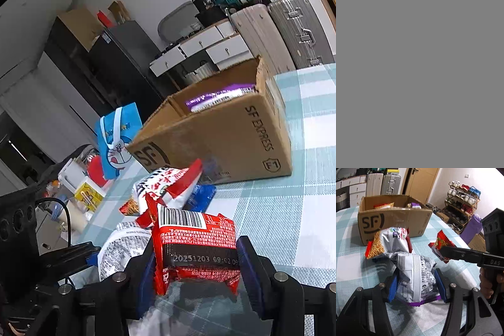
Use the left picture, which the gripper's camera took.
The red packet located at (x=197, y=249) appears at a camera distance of 10.4 centimeters.
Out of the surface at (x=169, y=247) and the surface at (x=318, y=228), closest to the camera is the surface at (x=169, y=247).
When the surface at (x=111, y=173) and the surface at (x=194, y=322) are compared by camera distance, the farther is the surface at (x=111, y=173).
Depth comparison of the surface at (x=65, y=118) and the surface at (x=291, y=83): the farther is the surface at (x=65, y=118).
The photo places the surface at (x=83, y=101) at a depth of 301.2 centimeters.
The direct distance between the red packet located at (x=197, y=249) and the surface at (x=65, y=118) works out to 389.6 centimeters.
